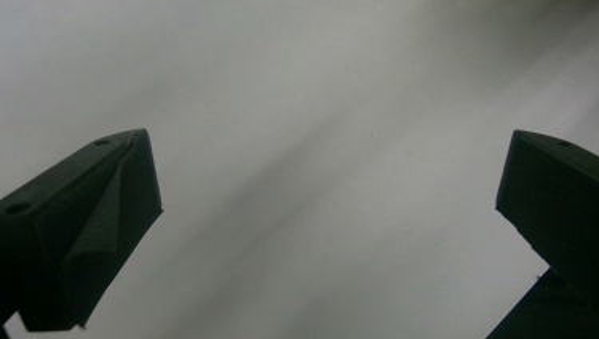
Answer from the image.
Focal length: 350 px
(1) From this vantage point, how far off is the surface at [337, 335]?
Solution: 16.4 centimeters.
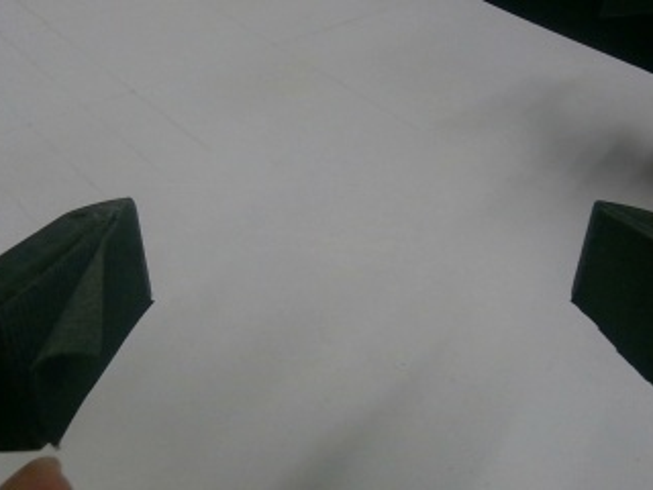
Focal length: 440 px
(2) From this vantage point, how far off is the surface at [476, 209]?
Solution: 25.2 centimeters.
